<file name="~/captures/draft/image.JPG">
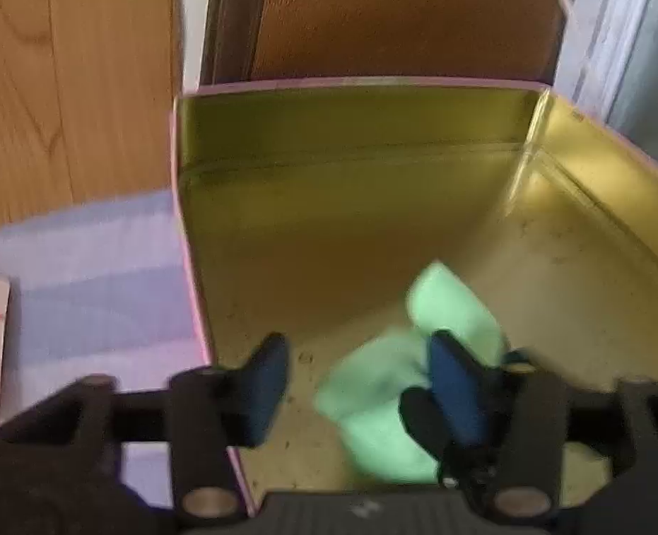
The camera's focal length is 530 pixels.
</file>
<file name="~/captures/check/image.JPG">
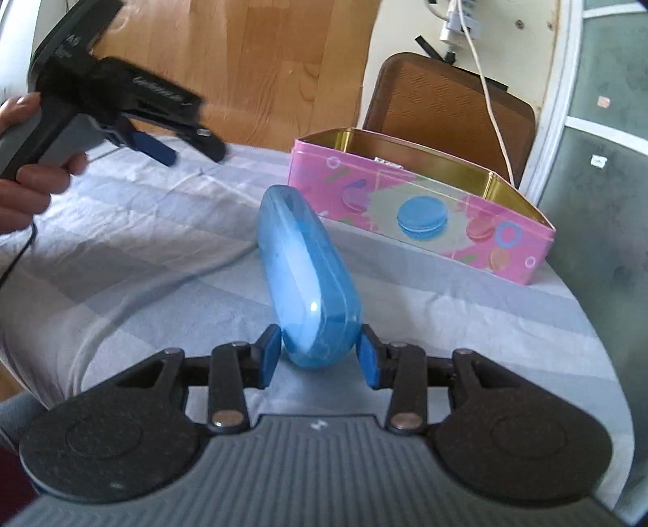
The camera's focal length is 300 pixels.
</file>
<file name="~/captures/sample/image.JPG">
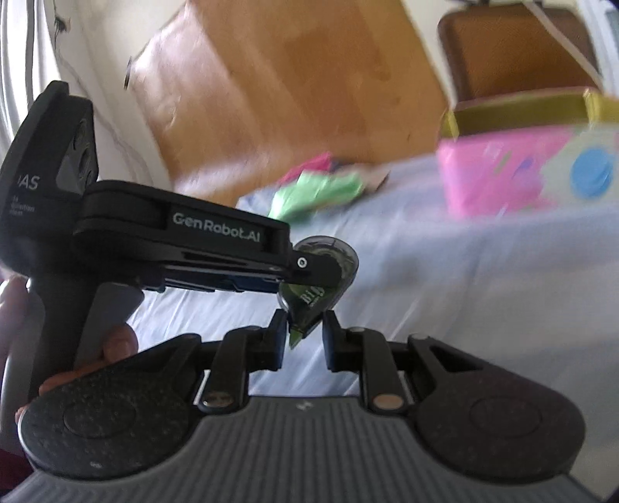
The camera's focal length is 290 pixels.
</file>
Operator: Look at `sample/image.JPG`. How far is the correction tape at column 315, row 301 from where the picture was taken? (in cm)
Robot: 14.4
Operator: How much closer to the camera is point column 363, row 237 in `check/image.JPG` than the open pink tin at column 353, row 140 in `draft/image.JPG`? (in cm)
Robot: 10.0
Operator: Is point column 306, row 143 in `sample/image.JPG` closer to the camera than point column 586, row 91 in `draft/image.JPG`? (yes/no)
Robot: no
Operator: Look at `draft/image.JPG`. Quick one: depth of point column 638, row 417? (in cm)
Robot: 7.9
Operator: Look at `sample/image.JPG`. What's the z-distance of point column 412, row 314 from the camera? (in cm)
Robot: 16.9
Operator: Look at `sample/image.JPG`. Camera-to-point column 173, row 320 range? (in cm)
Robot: 28.1
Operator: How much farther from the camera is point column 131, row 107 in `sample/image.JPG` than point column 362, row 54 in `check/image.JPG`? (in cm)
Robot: 19.4
